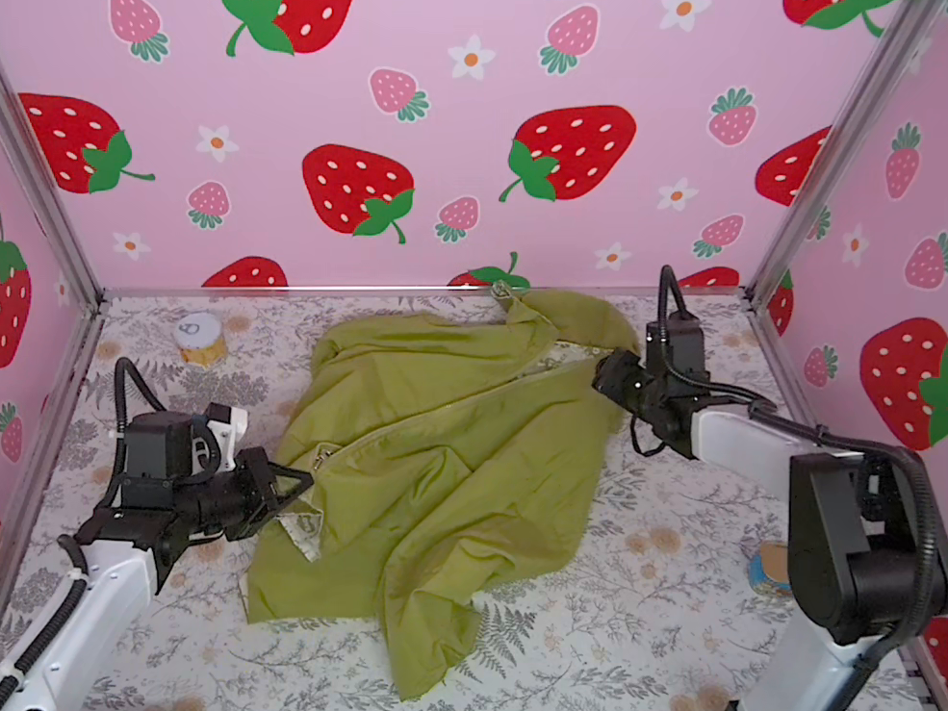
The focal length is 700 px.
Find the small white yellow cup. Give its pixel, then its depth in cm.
(199, 340), 110.8 cm
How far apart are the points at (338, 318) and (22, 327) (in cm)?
49.1
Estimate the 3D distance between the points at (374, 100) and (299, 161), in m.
0.157
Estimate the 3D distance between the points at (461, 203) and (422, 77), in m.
0.227
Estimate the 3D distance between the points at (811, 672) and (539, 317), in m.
0.638
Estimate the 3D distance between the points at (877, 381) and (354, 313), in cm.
78.6
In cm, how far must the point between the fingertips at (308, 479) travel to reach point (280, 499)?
6.5
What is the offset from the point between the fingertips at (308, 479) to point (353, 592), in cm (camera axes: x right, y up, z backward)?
5.1, -15.0, -5.2
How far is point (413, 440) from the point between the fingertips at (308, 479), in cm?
20.7
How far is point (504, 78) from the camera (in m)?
0.976
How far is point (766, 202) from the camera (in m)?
1.136
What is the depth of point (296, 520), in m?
0.919
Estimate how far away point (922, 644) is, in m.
0.904
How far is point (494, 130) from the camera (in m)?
1.046
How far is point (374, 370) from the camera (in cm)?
103.7
